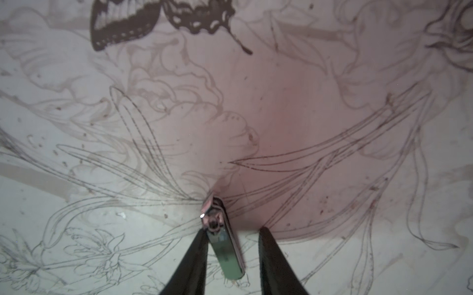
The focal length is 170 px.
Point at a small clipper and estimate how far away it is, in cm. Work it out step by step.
Position in the image: (215, 224)
Opposite edges: (209, 240), (232, 232)
Span in pixels = sqrt((232 - 209)^2 + (240 - 232)^2) = 24 px
True span: about 1.3 cm
Distance from the camera = focal length * true span / span in pixels = 170 * 1.3 / 24 = 9.2 cm
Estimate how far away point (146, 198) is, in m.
0.092
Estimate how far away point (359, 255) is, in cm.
10.2
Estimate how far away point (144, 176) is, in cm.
8.9
